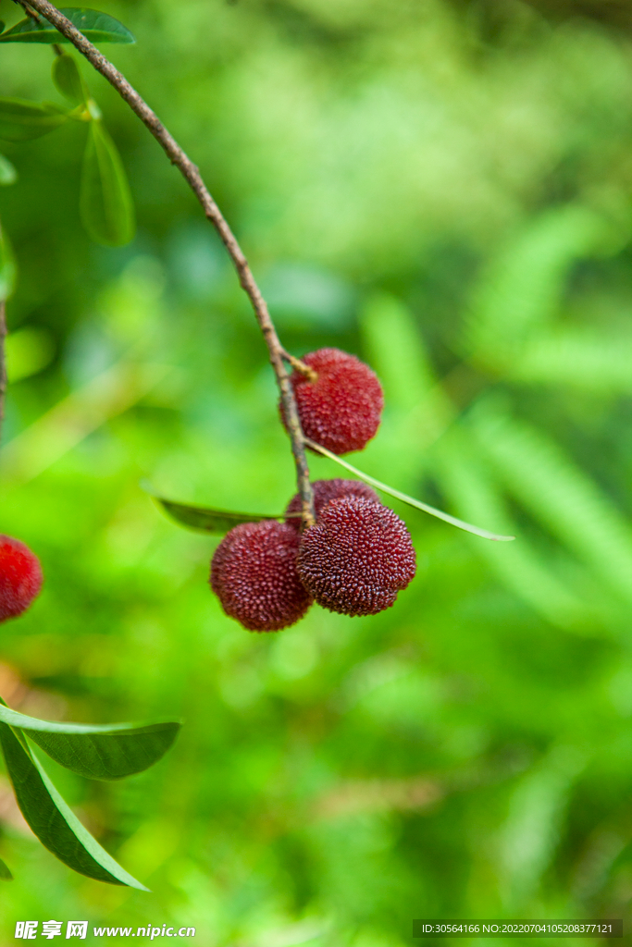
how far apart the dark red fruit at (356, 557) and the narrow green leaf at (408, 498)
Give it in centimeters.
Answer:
1.5 cm.
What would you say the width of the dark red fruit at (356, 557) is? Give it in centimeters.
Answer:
2.1 cm.
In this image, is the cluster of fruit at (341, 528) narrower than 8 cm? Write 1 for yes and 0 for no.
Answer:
1
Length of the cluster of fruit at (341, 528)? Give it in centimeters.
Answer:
5.3 cm.
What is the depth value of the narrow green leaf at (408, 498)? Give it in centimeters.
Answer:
16.1 cm.
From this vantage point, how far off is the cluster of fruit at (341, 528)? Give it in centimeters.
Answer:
16.8 cm.
